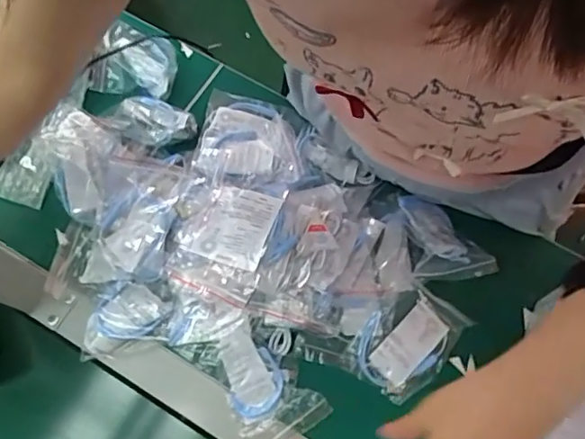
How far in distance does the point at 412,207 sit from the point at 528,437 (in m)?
0.266

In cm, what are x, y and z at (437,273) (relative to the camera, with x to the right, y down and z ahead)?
(13.9, 5.1, 52.4)

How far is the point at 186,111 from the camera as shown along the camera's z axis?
0.607m

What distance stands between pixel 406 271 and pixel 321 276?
0.087 m

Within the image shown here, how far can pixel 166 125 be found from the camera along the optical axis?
580 mm

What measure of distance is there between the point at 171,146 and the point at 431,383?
1.155 feet

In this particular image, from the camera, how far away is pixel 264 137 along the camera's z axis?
22.75 inches

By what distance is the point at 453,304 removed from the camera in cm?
54.2

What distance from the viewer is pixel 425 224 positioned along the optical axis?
552 mm

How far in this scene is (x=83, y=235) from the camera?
0.551 m

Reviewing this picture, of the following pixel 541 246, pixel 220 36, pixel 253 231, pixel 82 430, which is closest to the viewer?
pixel 253 231

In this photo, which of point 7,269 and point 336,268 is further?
point 7,269

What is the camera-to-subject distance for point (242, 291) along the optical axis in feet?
1.595

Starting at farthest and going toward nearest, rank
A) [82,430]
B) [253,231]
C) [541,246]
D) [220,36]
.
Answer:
[220,36] > [82,430] > [541,246] > [253,231]

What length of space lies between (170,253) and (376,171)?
0.696 feet

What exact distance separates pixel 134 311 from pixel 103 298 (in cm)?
3.5

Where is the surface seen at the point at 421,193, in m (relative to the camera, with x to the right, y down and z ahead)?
(0.124, -0.025, 0.525)

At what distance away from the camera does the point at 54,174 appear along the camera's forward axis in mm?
569

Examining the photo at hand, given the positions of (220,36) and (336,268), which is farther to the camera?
(220,36)

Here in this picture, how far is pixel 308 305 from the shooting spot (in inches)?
20.26

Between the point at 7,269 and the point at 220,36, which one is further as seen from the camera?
the point at 220,36

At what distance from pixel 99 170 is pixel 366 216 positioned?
0.896 ft

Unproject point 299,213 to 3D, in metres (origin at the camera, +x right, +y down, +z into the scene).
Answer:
(0.006, -0.006, 0.526)
